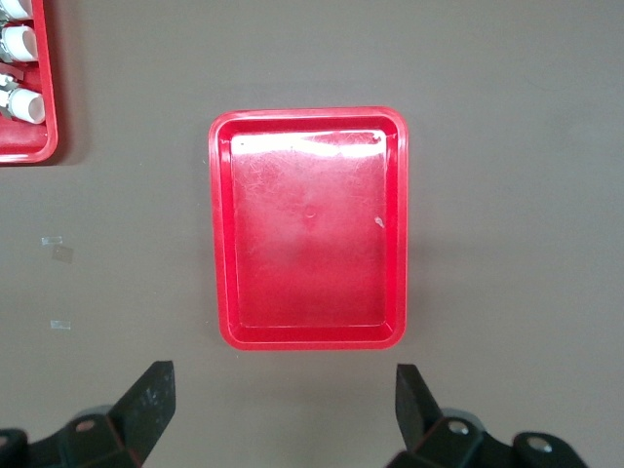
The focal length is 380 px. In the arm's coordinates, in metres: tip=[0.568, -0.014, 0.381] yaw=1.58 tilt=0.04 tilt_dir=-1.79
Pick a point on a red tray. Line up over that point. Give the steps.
Red tray: pixel (312, 234)
Where the gripper would land: (315, 248)
Error right in the picture ≈ -0.004 m
Error up in the picture ≈ 0.021 m
Picture right, in the arm's axes = (cos(yaw), sin(yaw)) = (cos(1.58), sin(1.58)) = (-0.009, 1.000)
Picture up, in the arm's axes = (-sin(yaw), cos(yaw)) = (-1.000, -0.009)
Move = error right × picture right + error up × picture up = -0.004 × (-0.009, 1.000) + 0.021 × (-1.000, -0.009) = (-0.021, -0.004) m
Goal = tip + move = (0.568, -0.014) + (-0.021, -0.004) = (0.547, -0.018) m
Distance to move = √((-0.021)² + (-0.004)²) = 0.021 m
Lined up already (within 0.02 m)? 0.021 ≥ 0.02, so no
